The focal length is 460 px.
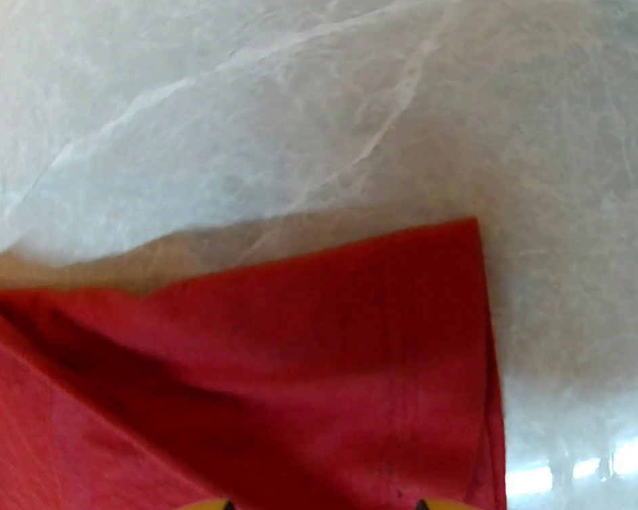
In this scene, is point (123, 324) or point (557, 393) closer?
point (557, 393)

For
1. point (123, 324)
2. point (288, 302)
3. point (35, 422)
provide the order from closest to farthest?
1. point (288, 302)
2. point (123, 324)
3. point (35, 422)

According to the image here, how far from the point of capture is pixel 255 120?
13.3cm

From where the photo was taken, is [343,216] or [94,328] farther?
[94,328]

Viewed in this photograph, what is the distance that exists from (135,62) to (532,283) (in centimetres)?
15.4

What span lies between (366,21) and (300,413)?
0.382ft

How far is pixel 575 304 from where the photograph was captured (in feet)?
0.338

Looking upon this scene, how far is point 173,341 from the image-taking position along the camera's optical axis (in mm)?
144

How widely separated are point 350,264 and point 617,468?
3.98 inches

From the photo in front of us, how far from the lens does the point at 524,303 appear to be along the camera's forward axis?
0.109 meters

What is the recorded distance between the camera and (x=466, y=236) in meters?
0.112

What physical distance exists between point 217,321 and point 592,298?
0.352ft

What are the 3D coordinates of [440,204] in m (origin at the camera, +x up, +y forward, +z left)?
(0.013, 0.115, -0.032)

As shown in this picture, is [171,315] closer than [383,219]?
No

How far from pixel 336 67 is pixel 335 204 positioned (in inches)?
1.57

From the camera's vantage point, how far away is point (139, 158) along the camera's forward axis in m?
0.153

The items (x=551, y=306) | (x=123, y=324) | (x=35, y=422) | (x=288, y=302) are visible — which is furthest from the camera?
(x=35, y=422)

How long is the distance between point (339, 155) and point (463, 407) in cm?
7.6

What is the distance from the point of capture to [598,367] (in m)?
0.101

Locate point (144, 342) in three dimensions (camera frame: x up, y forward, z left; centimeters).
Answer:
(-3.0, 15.1, 6.2)

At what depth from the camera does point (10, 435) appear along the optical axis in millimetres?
220

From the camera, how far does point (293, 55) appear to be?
0.416 feet

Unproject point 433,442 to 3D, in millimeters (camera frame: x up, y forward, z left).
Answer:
(-52, 116, -32)
